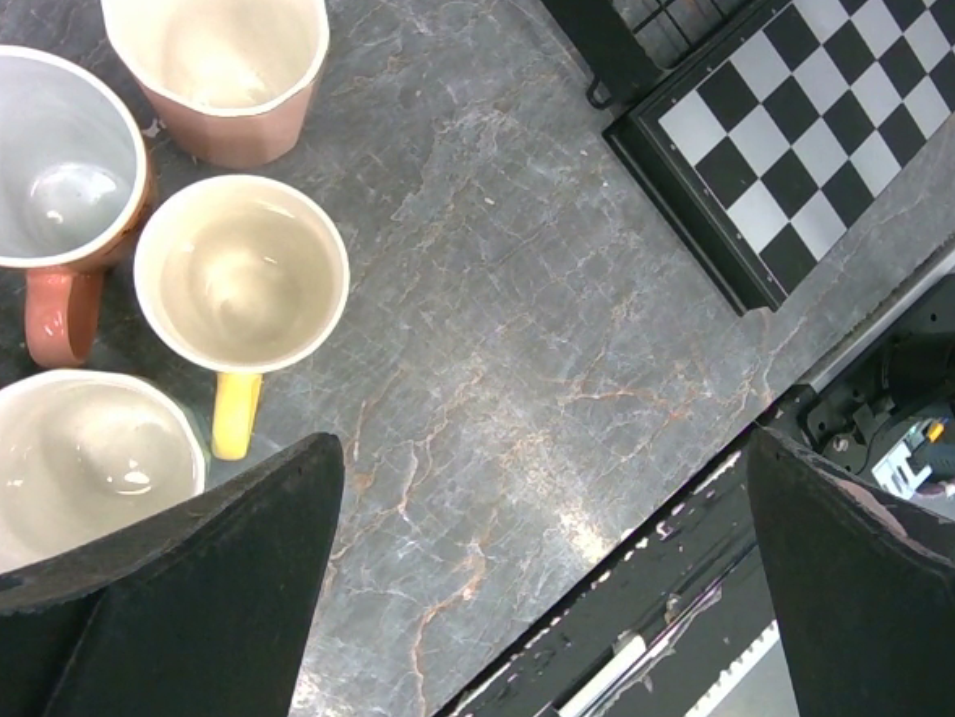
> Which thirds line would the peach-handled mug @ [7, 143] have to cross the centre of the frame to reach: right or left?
right
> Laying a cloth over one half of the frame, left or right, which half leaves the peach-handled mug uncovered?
right
